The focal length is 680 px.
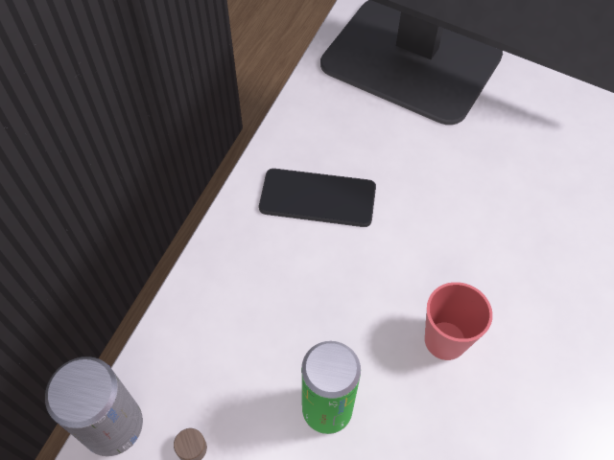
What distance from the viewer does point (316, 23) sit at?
2.087 metres

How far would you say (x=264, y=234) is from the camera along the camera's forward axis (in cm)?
83.3

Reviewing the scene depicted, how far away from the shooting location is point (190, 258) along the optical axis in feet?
2.675

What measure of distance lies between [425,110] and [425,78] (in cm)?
5.8

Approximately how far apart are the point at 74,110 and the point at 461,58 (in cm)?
61.8

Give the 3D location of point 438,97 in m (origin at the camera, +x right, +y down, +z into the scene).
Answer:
(0.178, -0.179, 0.931)

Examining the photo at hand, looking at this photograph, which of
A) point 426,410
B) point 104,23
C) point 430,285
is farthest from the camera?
point 104,23

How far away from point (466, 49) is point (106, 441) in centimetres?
70.2

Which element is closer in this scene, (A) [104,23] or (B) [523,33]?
(B) [523,33]

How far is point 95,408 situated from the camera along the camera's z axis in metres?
0.599

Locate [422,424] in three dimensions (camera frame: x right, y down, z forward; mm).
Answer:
(120, 202, 717)

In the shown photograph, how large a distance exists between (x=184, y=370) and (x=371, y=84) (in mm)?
463

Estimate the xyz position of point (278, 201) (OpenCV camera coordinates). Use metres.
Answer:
(-0.035, -0.035, 0.847)

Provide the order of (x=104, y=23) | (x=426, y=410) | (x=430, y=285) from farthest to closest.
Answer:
(x=104, y=23)
(x=430, y=285)
(x=426, y=410)

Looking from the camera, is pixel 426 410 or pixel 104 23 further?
pixel 104 23

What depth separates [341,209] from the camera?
84.1 cm

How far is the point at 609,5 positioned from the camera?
755 mm

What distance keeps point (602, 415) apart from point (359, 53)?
0.559 meters

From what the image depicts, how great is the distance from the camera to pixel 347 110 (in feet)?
3.057

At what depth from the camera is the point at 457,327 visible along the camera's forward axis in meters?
0.768

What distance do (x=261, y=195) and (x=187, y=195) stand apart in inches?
34.06

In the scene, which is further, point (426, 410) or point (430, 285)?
point (430, 285)

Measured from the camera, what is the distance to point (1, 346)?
115.4 cm
